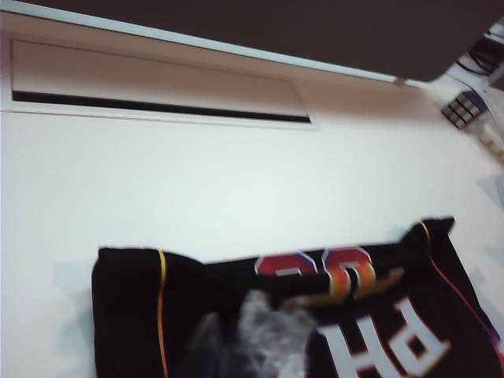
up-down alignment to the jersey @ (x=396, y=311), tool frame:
down by 0.224 m
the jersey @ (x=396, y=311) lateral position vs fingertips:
right by 0.156 m
